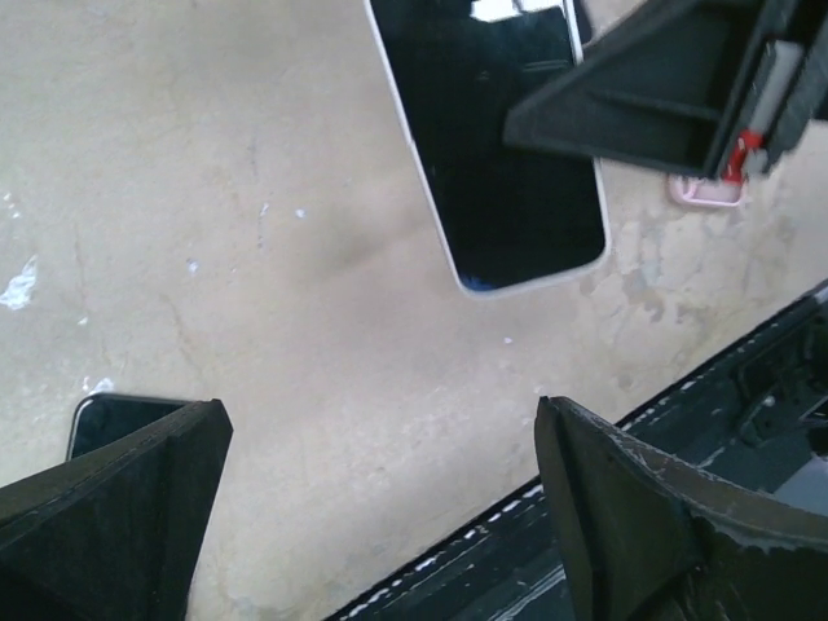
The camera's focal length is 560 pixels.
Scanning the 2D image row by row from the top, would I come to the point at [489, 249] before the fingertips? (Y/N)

Y

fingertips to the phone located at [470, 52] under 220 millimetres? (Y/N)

Y

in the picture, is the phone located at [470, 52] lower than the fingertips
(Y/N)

N

